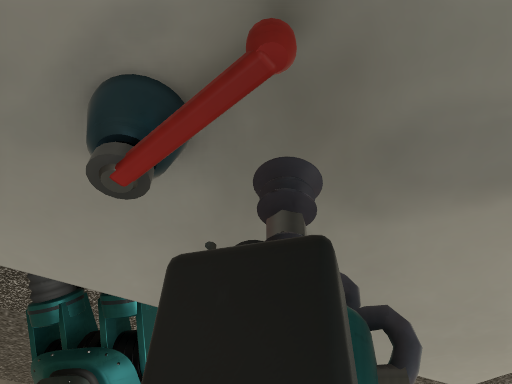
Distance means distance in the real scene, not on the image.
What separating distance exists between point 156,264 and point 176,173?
0.133 metres

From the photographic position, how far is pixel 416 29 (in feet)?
0.676

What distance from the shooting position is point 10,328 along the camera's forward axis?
2376 mm

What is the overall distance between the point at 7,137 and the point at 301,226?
24.9cm

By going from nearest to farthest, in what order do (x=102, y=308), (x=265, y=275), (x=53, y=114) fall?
(x=265, y=275) → (x=53, y=114) → (x=102, y=308)

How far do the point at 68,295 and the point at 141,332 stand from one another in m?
0.202

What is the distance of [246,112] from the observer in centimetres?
24.8

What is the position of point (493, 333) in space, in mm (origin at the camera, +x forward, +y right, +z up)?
(475, 298, -178)

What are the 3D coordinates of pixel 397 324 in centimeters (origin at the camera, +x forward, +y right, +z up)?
(8.9, 3.3, -3.1)

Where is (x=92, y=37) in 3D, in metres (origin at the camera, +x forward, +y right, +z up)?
(0.214, -0.093, 0.088)

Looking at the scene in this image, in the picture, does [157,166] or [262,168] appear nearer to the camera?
[262,168]

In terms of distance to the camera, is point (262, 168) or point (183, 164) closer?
point (262, 168)

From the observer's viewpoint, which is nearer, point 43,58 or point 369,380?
point 369,380

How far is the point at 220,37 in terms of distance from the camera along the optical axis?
0.696 feet

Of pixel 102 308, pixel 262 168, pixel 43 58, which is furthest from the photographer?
pixel 102 308

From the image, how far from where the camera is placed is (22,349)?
262.3 cm

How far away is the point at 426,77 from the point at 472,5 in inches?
1.67

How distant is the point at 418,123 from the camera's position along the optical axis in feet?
0.821

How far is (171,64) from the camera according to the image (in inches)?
8.85

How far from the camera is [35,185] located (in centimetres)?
30.3

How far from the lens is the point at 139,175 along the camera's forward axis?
0.680ft

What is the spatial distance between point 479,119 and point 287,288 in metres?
0.242

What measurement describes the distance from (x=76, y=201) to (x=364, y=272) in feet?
0.911
